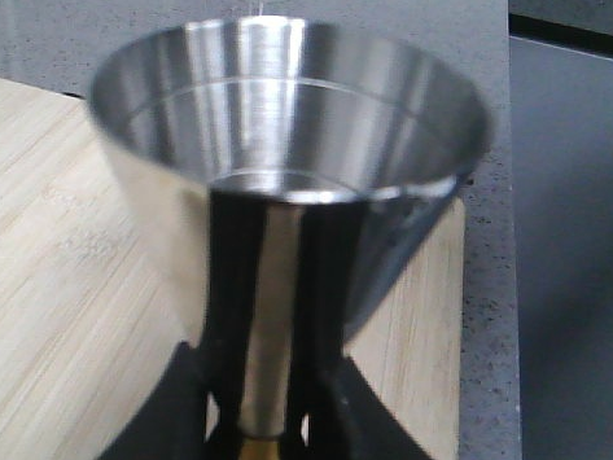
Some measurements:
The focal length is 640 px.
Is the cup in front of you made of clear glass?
No, it's shiny metal.
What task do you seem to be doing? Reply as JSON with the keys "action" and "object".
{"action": "holding or grasping", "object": "metal cup"}
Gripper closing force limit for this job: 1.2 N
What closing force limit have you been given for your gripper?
1.2 N
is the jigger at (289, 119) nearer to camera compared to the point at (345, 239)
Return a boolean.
false
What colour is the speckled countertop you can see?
Grey.
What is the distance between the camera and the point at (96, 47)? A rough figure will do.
Estimated at 379 millimeters.
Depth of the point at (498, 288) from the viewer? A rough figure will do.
270 millimeters, roughly.
